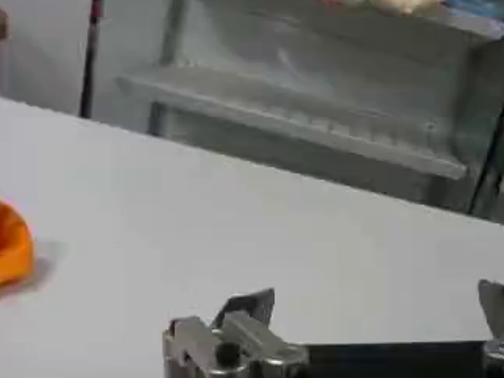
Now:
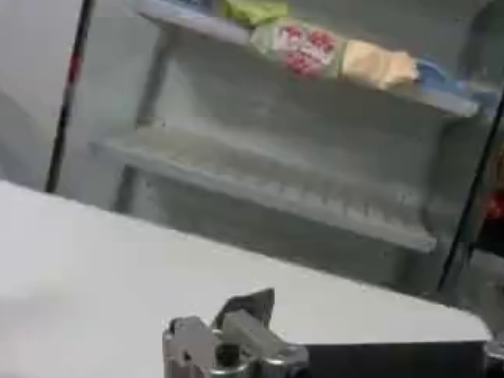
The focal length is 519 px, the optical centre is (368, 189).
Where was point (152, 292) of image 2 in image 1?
[198, 205]
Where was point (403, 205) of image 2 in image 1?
[431, 133]
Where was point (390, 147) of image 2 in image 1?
[416, 76]
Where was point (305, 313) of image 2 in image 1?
[345, 224]
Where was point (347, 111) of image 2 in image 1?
[371, 40]
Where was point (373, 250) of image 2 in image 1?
[401, 181]
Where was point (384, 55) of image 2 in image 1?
out of view
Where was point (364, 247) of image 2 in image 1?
[392, 178]
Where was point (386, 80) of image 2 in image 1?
[412, 3]
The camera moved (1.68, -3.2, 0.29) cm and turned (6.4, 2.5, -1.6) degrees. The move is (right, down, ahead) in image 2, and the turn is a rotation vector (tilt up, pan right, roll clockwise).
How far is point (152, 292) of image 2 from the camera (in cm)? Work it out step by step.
In image 1: (198, 205)
Lens distortion: small
Corrected for the turn = (198, 205) rotated by (-6.4, -2.5, 1.6) degrees = (170, 259)
Parallax in y = 259 - 292 = -33 px
Pixels from centre = 259 - 189 = 70 px
Depth = (focal length * move down - pixels from centre * move ahead) / parallax = (519 * (-3.2) - 70 * 0.29) / (-33) = (-1660.8 - 20.3) / (-33) = -1681.1 / (-33) = 50.9 cm
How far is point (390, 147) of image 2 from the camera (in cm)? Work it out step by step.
In image 1: (416, 76)
Lens distortion: small
Corrected for the turn = (416, 76) rotated by (-6.4, -2.5, 1.6) degrees = (395, 137)
Parallax in y = 137 - 147 = -10 px
Pixels from centre = 137 - 189 = -52 px
Depth = (focal length * move down - pixels from centre * move ahead) / parallax = (519 * (-3.2) - (-52) * 0.29) / (-10) = (-1660.8 - (-15.08)) / (-10) = -1645.72 / (-10) = 164.6 cm
